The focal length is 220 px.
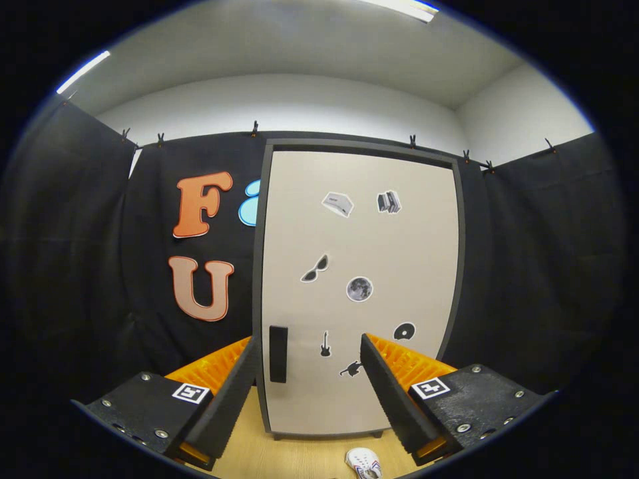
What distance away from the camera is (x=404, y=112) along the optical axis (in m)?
1.37

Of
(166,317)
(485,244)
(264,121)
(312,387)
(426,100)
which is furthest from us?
(426,100)

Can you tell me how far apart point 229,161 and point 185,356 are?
1.03 m

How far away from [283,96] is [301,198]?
143.7cm

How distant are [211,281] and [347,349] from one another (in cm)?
63.3

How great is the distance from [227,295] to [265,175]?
23.81 inches

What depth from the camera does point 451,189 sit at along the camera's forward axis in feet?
1.11

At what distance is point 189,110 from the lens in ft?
3.63

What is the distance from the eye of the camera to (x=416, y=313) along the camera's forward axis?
0.32m

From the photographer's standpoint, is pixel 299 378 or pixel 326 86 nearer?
pixel 299 378

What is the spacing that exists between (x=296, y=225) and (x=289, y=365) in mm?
280

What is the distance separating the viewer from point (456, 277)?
0.33m

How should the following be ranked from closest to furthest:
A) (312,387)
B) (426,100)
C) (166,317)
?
(312,387), (166,317), (426,100)

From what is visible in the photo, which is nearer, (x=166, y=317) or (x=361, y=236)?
(x=361, y=236)

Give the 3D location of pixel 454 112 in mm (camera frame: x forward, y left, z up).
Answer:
(1451, -1326, 1436)

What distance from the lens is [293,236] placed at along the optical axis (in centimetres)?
33.4

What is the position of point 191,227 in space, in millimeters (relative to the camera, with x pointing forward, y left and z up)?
(778, 518, 59)

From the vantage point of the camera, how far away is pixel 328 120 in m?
1.24

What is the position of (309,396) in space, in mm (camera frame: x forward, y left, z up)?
(321, 14, -354)

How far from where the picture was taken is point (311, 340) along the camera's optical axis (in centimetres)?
32.5

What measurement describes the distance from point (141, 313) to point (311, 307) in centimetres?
91.2

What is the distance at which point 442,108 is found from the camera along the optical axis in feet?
4.74

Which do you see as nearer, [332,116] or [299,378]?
[299,378]
